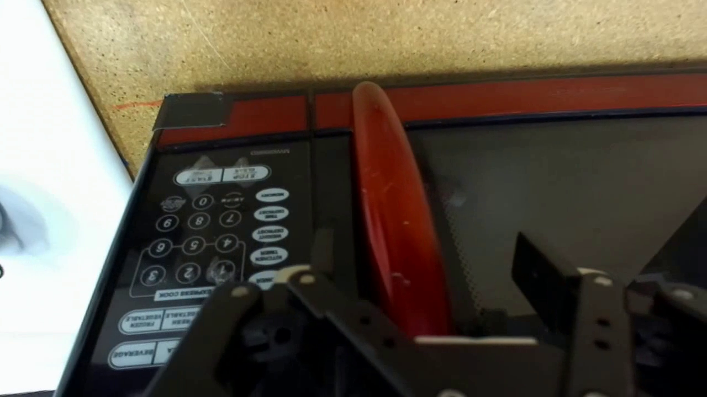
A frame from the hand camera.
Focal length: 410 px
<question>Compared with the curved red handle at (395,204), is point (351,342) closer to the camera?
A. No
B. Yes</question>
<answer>B.</answer>
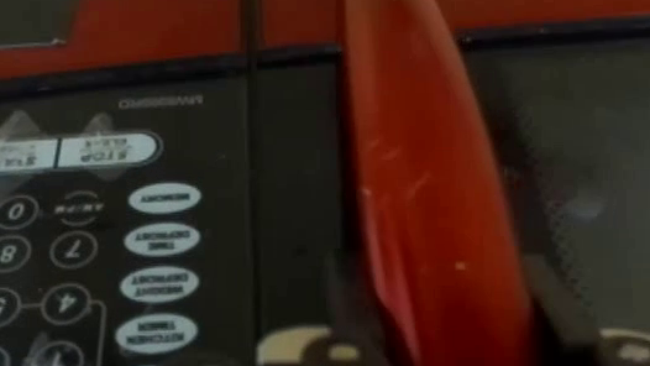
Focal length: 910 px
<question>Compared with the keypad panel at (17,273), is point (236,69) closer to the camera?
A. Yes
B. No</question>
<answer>B.</answer>
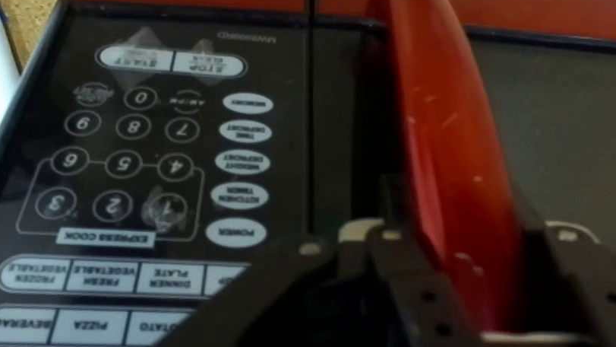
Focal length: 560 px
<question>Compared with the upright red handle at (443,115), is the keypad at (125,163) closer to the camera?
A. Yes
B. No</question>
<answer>B.</answer>
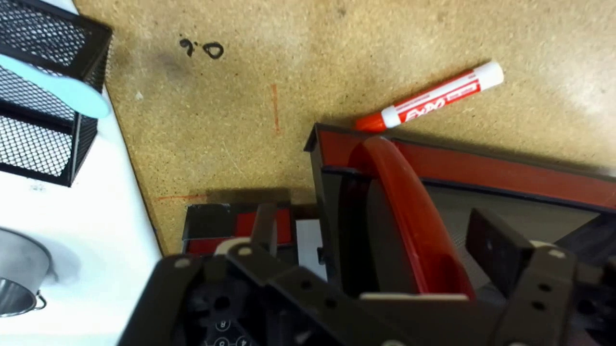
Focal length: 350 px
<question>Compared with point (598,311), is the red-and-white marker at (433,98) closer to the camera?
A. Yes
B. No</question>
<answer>B.</answer>
